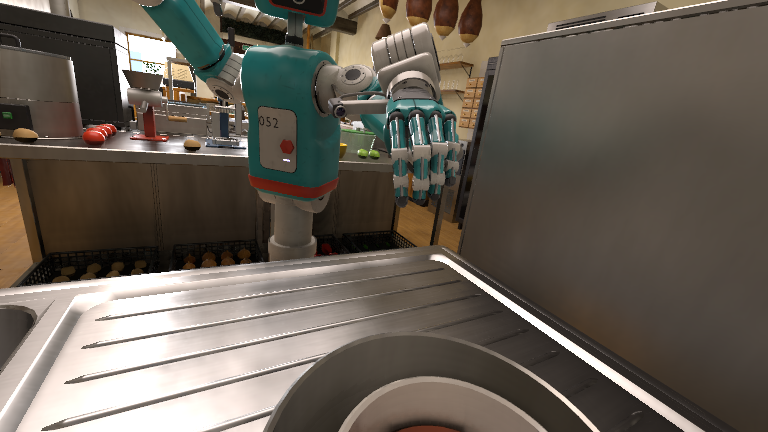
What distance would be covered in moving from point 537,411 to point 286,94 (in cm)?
60.8

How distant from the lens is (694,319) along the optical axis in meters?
0.38

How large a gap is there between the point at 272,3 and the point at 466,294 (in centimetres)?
59.8

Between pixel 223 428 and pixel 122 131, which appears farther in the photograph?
pixel 122 131

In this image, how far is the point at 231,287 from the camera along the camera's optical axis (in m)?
0.43

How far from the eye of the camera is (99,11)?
7.30m

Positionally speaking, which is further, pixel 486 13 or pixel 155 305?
pixel 486 13

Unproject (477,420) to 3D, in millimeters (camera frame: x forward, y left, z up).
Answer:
(220, -65, -142)

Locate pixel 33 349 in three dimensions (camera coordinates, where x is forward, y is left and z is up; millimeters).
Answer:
(288, 320, -122)

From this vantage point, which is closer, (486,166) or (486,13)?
(486,166)

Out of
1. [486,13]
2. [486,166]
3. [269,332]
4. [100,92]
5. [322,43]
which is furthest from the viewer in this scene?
[322,43]

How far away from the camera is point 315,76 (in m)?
0.59

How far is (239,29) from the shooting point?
852.5cm

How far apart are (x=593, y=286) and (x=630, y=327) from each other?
6.8cm

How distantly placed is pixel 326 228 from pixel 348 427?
7.410ft

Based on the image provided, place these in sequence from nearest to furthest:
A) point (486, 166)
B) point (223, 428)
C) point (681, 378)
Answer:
point (223, 428), point (681, 378), point (486, 166)

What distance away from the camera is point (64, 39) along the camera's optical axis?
4.804 feet

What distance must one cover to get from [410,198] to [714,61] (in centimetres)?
439.5

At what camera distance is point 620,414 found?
30.9 cm

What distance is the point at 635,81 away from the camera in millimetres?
426

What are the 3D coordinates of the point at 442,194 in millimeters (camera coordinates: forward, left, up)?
(2045, -379, 139)

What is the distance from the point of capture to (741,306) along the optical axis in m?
0.35

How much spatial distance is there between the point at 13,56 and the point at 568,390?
1.83 meters
